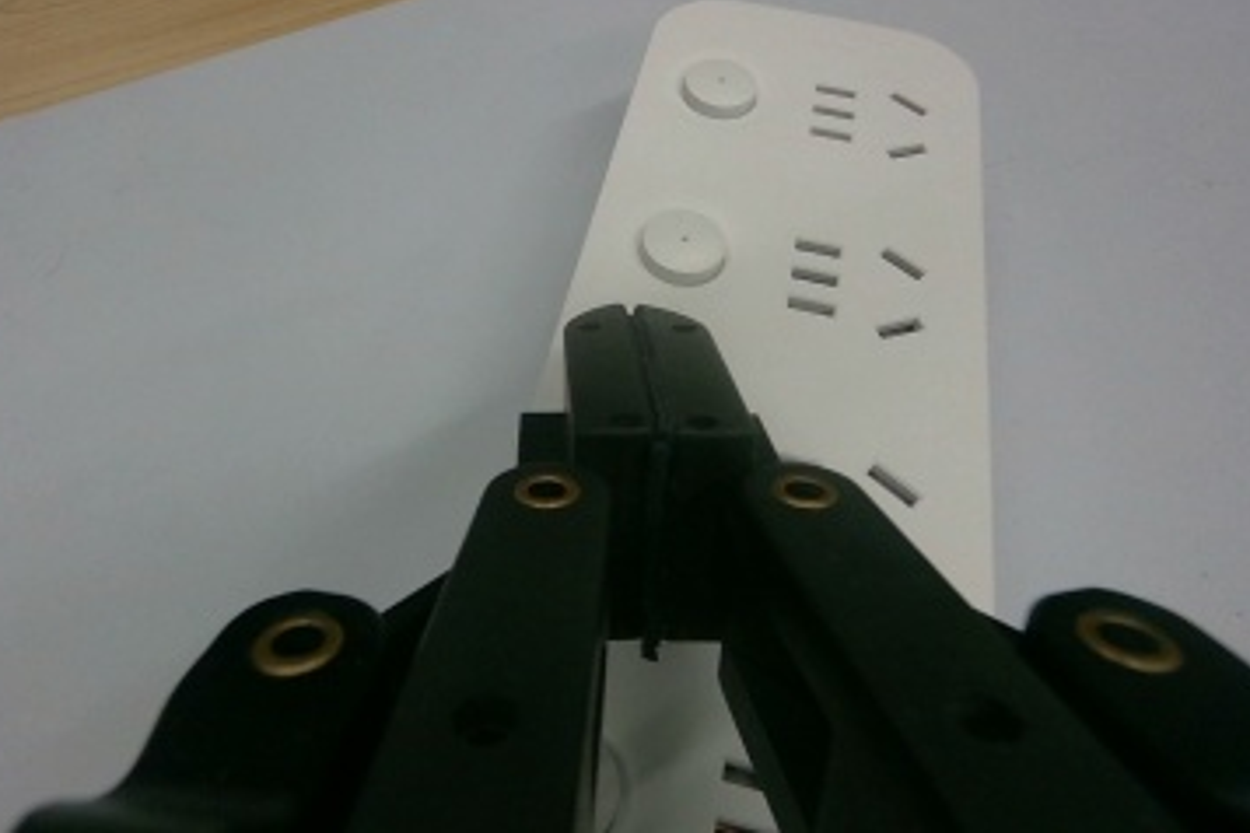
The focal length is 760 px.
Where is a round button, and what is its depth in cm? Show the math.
Pixel: (684, 246)
Edge pixels: (642, 248), (723, 248)
Size in pixels = 723 - 642 = 81 px
True size ≈ 1.4 cm
Depth = focal length · true size / size in pixels = 760 · 1.4 / 81 = 13.1 cm
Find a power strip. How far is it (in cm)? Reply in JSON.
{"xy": [786, 218], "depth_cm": 13.2}
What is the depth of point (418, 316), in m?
0.159
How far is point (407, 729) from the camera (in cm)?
5.0
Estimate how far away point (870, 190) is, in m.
0.136
